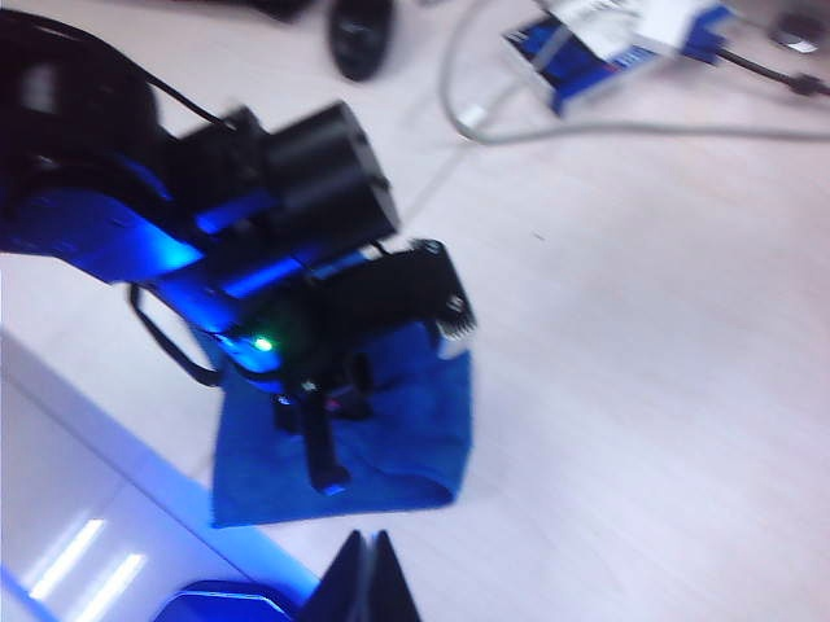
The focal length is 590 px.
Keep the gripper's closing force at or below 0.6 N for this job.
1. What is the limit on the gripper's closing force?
0.6 N
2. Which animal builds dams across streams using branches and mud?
Beavers build dams across streams.
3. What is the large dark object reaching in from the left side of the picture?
It is a black robot arm with a gripper on its end.
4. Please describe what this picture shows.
A black robot arm lit with blue light reaches over a blue cloth on a pale surface, with cables and a blue and white item near the top.
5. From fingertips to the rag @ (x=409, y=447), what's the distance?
28.8 cm
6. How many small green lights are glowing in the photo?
There is one green light.
